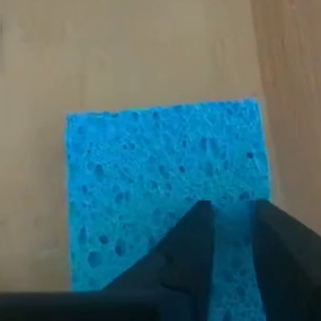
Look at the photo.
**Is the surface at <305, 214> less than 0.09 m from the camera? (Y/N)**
N

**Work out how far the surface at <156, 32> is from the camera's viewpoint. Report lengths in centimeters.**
13.9 cm

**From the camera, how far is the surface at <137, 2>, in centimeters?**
14.2 cm

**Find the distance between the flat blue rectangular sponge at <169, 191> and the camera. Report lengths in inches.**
4.4 in

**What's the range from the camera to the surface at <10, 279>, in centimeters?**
12.6 cm

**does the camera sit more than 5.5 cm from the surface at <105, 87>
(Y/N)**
Y

